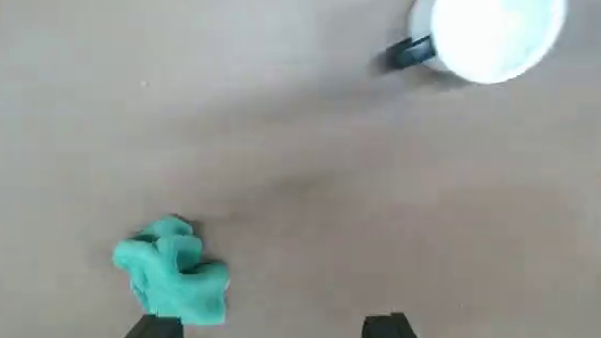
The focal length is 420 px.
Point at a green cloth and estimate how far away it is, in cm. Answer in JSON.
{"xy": [175, 286], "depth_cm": 39.6}
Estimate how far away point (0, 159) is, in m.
0.405
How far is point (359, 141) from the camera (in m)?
0.413
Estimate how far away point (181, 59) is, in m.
0.382
